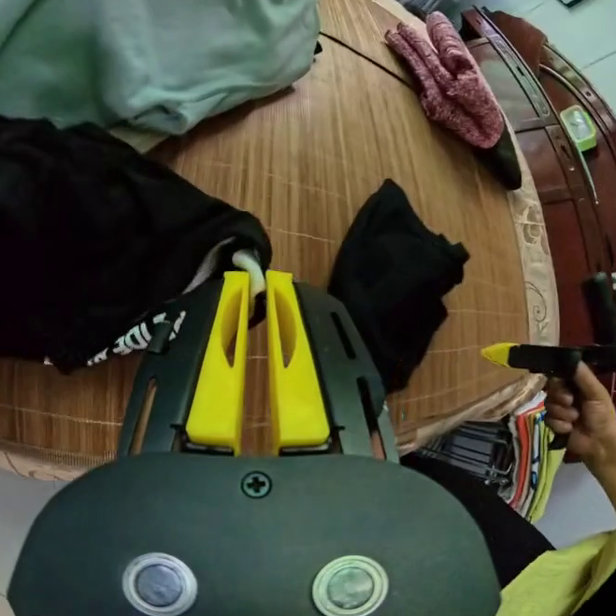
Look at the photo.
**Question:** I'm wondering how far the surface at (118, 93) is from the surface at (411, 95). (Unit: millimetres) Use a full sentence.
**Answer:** The 3D distance between the surface at (411, 95) and the surface at (118, 93) comes to 672 mm.

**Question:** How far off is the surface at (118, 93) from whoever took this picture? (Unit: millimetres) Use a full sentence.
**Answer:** In this image, the depth of the surface at (118, 93) is roughly 146 mm.

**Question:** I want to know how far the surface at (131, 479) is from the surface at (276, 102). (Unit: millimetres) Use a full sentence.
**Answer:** In the real scene, the surface at (131, 479) and the surface at (276, 102) are separated by 430 mm, point to point.

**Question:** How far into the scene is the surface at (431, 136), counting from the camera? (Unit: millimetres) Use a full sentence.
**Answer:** The z-distance from the camera to the surface at (431, 136) is 526 mm.

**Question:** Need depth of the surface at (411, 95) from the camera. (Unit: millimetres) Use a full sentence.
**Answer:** The surface at (411, 95) appears at a camera distance of 515 mm.

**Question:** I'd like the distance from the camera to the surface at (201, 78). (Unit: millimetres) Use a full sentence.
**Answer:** From where the picture was taken, the surface at (201, 78) is about 202 mm away.

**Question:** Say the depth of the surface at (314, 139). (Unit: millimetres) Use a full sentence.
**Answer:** The surface at (314, 139) lies at roughly 335 mm from the camera.

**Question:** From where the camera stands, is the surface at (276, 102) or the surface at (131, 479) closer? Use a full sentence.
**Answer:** Measured from the camera, the closer of the surface at (276, 102) and the surface at (131, 479) is the surface at (131, 479).

